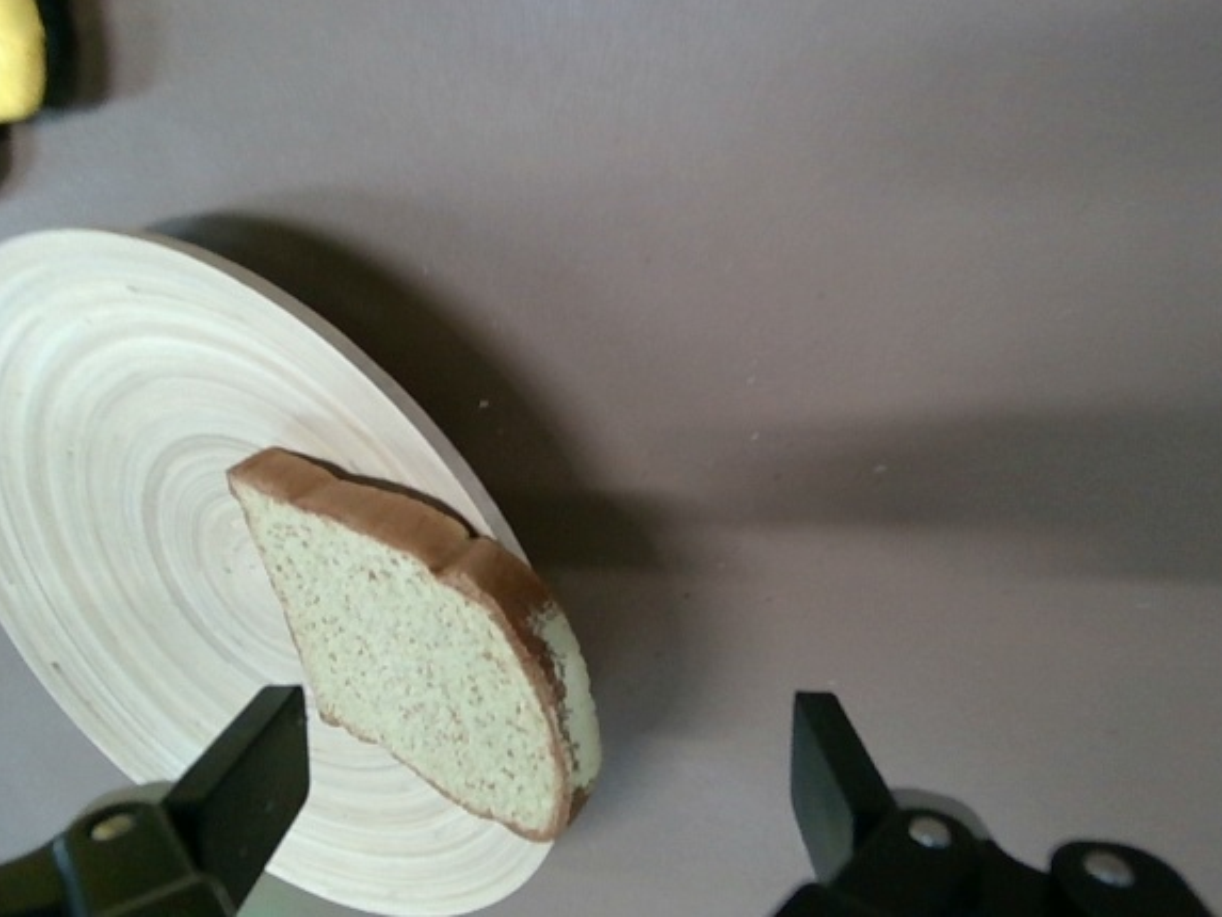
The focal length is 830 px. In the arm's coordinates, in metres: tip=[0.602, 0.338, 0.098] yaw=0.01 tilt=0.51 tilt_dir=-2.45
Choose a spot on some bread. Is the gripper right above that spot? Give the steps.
Bread: at (438, 649)
Going straight down, the gripper lands at: (702, 482)
Gap right in the image ≈ -0.059 m
Gap up in the image ≈ -0.038 m
Image right, in the arm's axes = (cos(yaw), sin(yaw)) = (cos(0.01), sin(0.01)) = (1.000, 0.010)
Image up, in the arm's axes = (-sin(yaw), cos(yaw)) = (-0.010, 1.000)
Move = gap right × image right + gap up × image up = -0.059 × (1.000, 0.010) + (-0.038) × (-0.010, 1.000) = (-0.059, -0.039) m
New position = tip + move = (0.602, 0.338) + (-0.059, -0.039) = (0.543, 0.299) m
Distance to move = √((-0.059)² + (-0.039)²) = 0.071 m
Lined up (within 0.02 m)? 0.071 ≥ 0.02, so no
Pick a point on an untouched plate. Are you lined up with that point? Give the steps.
Untouched plate: at (105, 367)
Going straight down, the gripper lands at: (702, 482)
Gap right in the image ≈ -0.216 m
Gap up in the image ≈ 0.014 m
Image right, in the arm's axes = (cos(yaw), sin(yaw)) = (cos(0.01), sin(0.01)) = (1.000, 0.010)
Image up, in the arm's axes = (-sin(yaw), cos(yaw)) = (-0.010, 1.000)
Move = gap right × image right + gap up × image up = -0.216 × (1.000, 0.010) + 0.014 × (-0.010, 1.000) = (-0.216, 0.012) m
New position = tip + move = (0.602, 0.338) + (-0.216, 0.012) = (0.386, 0.350) m
Distance to move = √((-0.216)² + 0.012²) = 0.216 m
Lined up (within 0.02 m)? 0.216 ≥ 0.02, so no
